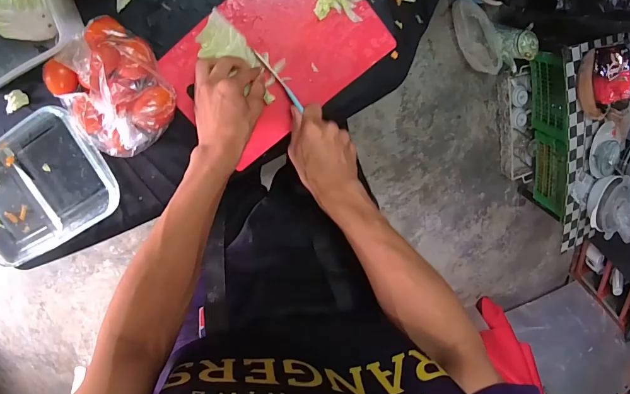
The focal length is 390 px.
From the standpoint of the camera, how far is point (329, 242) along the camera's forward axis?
20.08 inches

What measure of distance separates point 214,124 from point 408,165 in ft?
3.427

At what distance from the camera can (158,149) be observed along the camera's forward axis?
0.486m

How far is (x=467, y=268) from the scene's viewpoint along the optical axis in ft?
5.287

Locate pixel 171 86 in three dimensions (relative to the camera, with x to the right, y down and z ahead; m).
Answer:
(-0.172, -0.135, 0.436)

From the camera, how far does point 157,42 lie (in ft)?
1.416

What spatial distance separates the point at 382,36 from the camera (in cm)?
47.2

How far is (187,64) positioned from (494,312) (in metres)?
1.603

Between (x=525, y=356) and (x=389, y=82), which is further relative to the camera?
(x=525, y=356)

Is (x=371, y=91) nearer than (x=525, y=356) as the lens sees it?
Yes

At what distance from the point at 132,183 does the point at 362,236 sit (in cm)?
32.2

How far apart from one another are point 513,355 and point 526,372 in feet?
0.319

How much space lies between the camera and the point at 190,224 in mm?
358

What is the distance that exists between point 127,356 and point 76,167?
32.5cm

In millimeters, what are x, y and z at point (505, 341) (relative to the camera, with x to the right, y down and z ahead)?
(802, 585, 1372)

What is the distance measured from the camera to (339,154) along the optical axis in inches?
18.18

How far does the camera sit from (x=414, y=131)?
130.7 cm

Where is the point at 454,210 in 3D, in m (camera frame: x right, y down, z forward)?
(0.559, 0.058, 1.475)

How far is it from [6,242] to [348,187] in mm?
544

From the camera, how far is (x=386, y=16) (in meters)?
0.461
